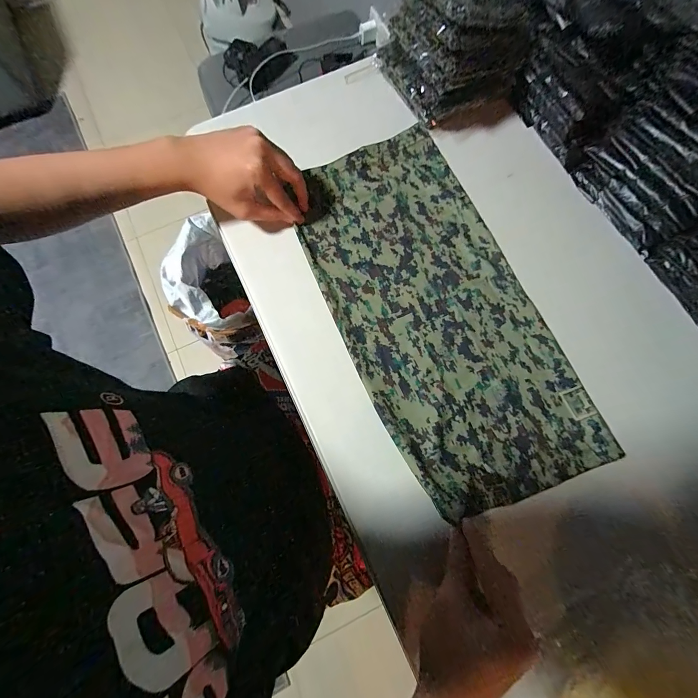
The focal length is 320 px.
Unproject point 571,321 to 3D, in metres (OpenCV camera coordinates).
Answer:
(0.337, -0.042, 0.492)

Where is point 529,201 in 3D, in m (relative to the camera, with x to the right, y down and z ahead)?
(0.270, -0.221, 0.487)

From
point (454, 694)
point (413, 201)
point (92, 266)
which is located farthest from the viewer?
point (92, 266)

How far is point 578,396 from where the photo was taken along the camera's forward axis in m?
0.367

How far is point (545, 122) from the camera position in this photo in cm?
43.0

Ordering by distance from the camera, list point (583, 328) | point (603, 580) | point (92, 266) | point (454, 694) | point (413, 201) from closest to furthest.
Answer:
point (454, 694)
point (603, 580)
point (413, 201)
point (583, 328)
point (92, 266)

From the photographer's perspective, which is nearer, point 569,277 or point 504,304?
point 504,304

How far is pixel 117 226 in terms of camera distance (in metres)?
1.214

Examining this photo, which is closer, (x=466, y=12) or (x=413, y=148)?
(x=466, y=12)

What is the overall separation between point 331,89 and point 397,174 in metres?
0.186

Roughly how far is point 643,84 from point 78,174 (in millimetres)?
587

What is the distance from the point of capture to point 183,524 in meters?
0.252

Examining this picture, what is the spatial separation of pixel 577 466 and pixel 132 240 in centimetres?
147.1

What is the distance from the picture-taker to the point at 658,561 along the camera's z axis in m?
0.324

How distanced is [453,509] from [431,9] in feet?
1.770

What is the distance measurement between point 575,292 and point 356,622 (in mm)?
1030

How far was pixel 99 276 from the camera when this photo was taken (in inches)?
47.04

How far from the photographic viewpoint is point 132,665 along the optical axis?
175 mm

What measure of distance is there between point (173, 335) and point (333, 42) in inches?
40.94

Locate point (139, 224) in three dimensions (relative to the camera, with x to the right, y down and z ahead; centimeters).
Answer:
(-78.9, -46.9, 122.2)

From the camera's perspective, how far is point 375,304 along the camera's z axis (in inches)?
15.75

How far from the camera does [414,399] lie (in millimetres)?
370

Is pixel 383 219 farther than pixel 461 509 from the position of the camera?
Yes
